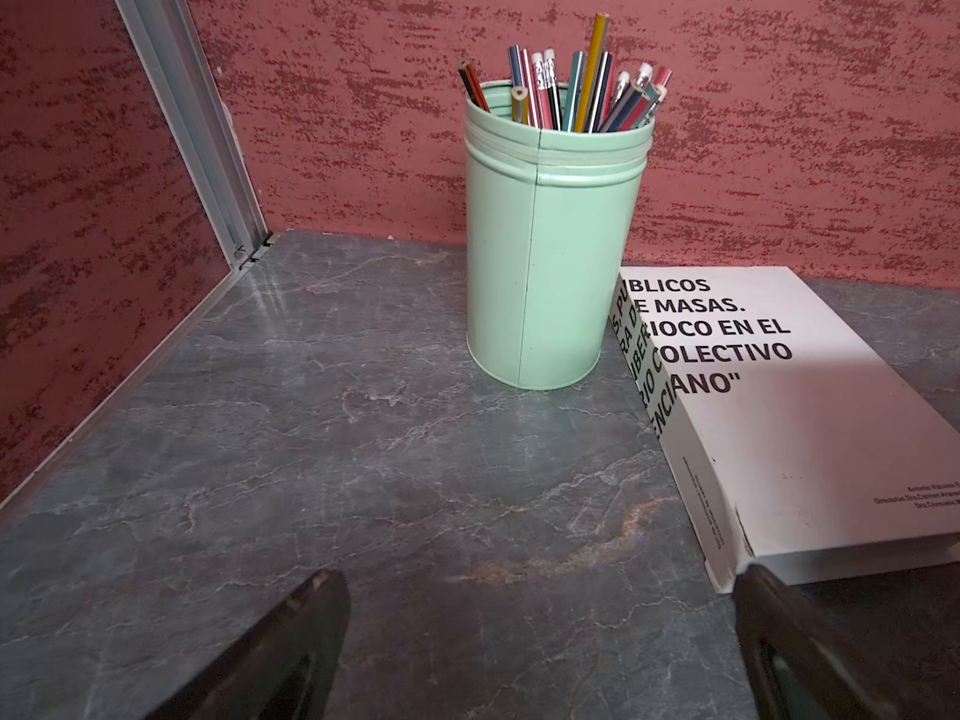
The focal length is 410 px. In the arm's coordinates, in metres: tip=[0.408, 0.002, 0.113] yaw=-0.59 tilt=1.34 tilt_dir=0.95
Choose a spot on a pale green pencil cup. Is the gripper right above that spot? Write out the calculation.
Pale green pencil cup: at (552, 186)
Where the gripper would land: (513, 702)
Gap right in the image ≈ 0.004 m
Gap up in the image ≈ 0.157 m
Image right, in the arm's axes = (cos(yaw), sin(yaw)) = (cos(-0.59), sin(-0.59)) = (0.831, -0.556)
Image up, in the arm's axes = (-sin(yaw), cos(yaw)) = (0.556, 0.831)
Move = gap right × image right + gap up × image up = 0.004 × (0.831, -0.556) + 0.157 × (0.556, 0.831) = (0.091, 0.128) m
Goal = tip + move = (0.408, 0.002) + (0.091, 0.128) = (0.499, 0.130) m
Distance to move = √(0.091² + 0.128²) = 0.157 m
Lined up (within 0.02 m)? 0.157 ≥ 0.02, so no
